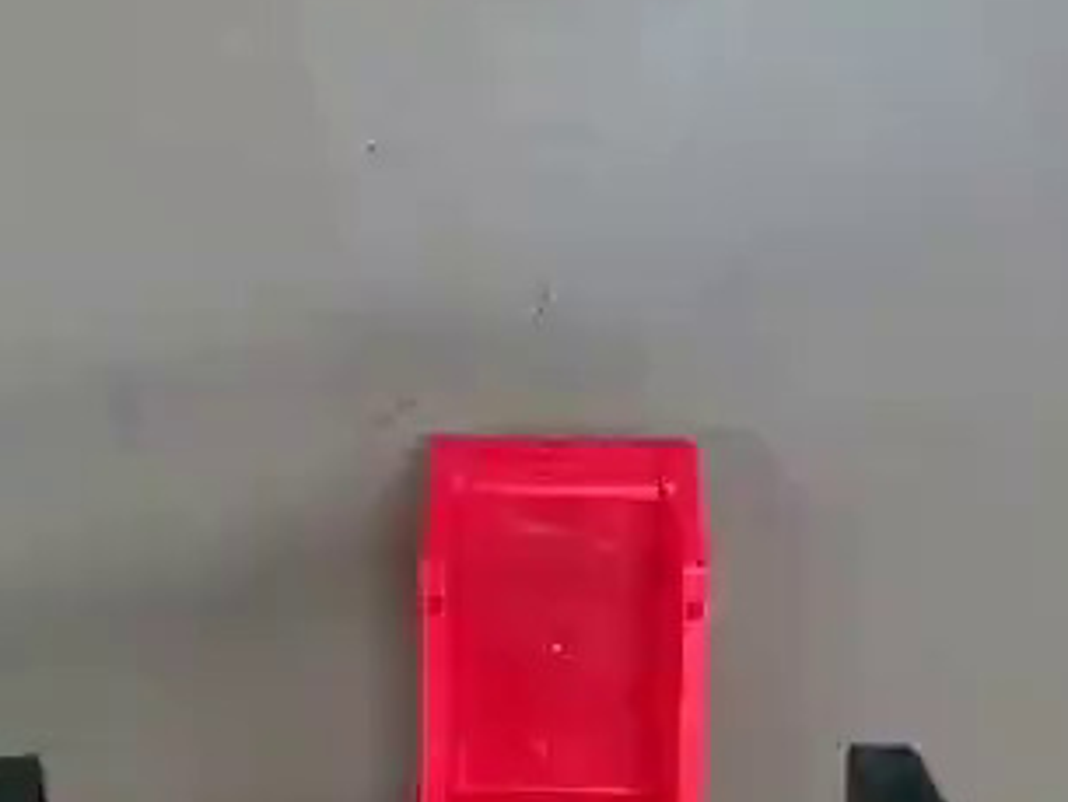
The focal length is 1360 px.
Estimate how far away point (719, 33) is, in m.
0.58
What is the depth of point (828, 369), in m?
0.59
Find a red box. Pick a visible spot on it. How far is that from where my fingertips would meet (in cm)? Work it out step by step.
Where the fingertips would meet: pixel (459, 761), depth ≈ 15.6 cm
Red box: pixel (565, 551), depth ≈ 58.3 cm
Forward = object depth - fingertip depth = 58.3 - 15.6 = 42.7 cm
Right of the fingertips ≈ 2.2 cm
Down from the fingertips ≈ 5.9 cm
Distance = √(forward² + right² + down²) = √(42.7² + 2.2² + 5.9²) = 43.2 cm
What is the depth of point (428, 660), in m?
0.53
